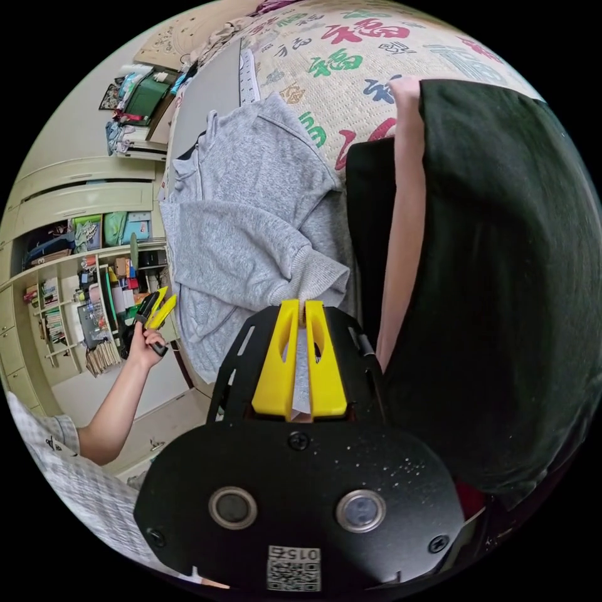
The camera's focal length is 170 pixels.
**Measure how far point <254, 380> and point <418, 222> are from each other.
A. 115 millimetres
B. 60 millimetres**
A

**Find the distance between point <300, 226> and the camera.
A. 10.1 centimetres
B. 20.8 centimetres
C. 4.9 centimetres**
B

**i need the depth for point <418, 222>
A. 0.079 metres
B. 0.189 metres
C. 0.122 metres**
A

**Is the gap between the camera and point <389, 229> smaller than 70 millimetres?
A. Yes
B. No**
B

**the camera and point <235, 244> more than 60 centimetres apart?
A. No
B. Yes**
A

